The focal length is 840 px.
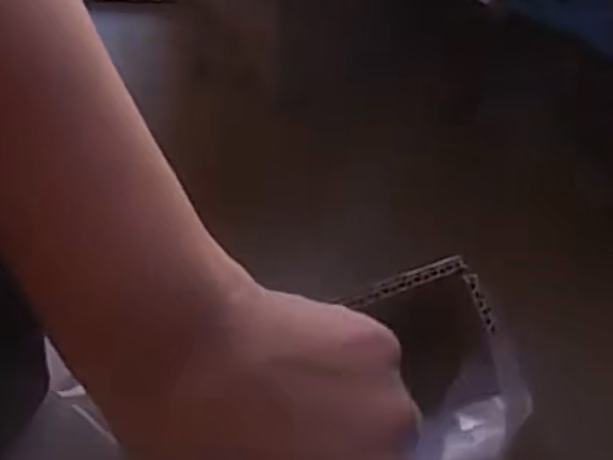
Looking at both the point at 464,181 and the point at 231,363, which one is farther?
the point at 464,181

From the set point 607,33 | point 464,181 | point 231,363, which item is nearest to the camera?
point 231,363

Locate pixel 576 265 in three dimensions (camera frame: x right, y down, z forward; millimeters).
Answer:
(249, 30, 807)

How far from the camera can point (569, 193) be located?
2.545ft

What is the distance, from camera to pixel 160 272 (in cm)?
24.8

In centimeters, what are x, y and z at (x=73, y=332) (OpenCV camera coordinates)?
(-6.6, 2.9, 24.3)

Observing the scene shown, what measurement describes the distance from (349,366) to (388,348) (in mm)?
16

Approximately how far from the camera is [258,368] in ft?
0.801

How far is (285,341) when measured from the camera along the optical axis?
0.254m

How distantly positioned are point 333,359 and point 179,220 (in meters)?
0.062

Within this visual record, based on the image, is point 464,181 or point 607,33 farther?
point 464,181

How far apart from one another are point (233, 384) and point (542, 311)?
632mm

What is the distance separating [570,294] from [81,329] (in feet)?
2.129

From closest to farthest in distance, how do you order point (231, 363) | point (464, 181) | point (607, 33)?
point (231, 363) < point (607, 33) < point (464, 181)

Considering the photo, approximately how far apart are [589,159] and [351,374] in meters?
0.556

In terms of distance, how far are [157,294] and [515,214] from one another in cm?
60.0

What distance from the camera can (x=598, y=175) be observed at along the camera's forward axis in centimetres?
76.0

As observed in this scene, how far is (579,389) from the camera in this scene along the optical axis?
81.6cm

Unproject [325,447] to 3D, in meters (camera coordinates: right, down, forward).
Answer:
(0.005, 0.060, 0.250)

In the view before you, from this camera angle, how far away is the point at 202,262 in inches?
9.84

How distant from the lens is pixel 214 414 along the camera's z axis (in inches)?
9.34

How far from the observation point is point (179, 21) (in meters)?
0.831
